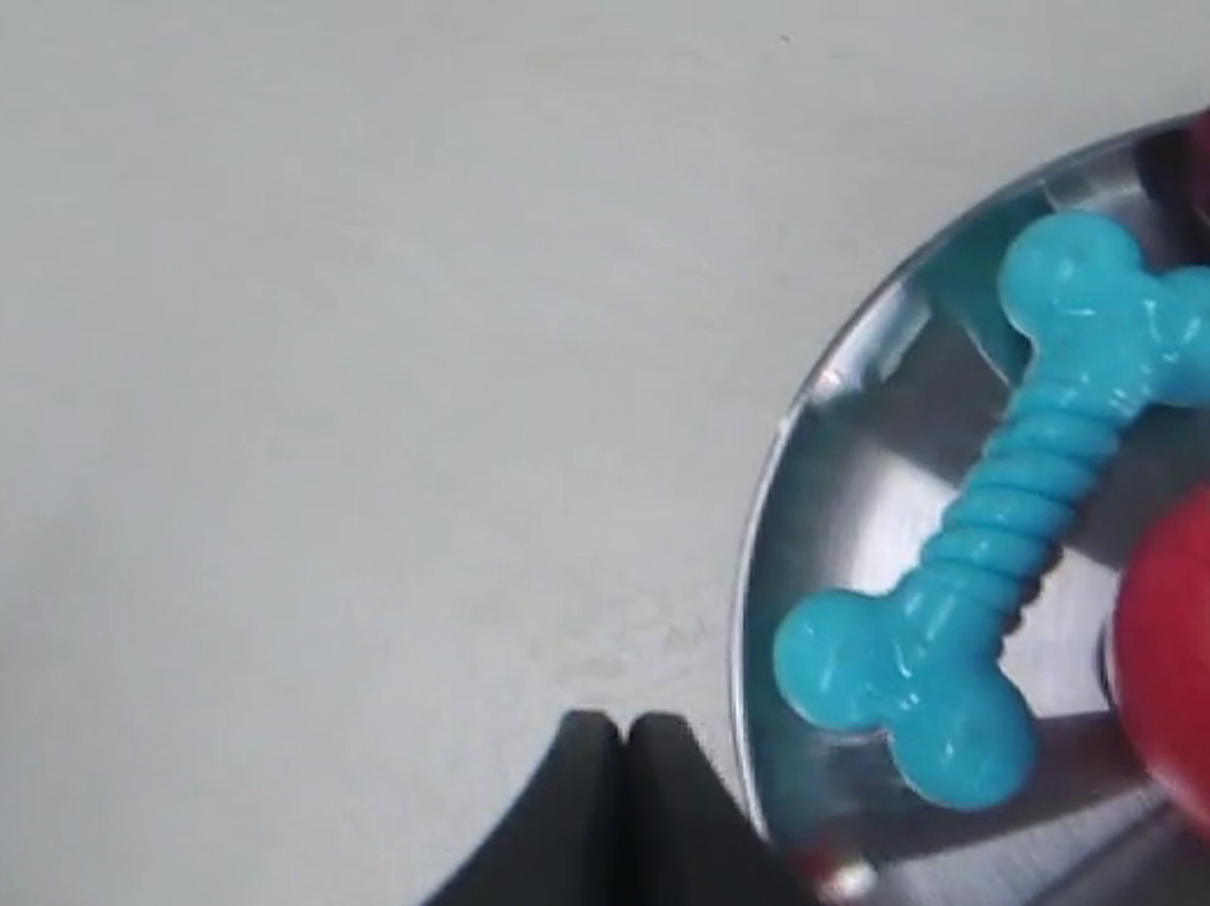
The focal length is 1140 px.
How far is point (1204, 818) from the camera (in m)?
0.210
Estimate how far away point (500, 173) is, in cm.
32.2
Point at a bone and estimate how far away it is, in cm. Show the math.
Pixel: (1127, 340)
Endpoints: (887, 731), (1147, 273)
Size in the image = √((1147 − 887)² + (731 − 273)²) = 527 px
Actual size ≈ 11.3 cm
Depth = focal length × actual size / size in the image = 1140 × 11.3 / 527 = 24.4 cm
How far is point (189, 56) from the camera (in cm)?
35.7
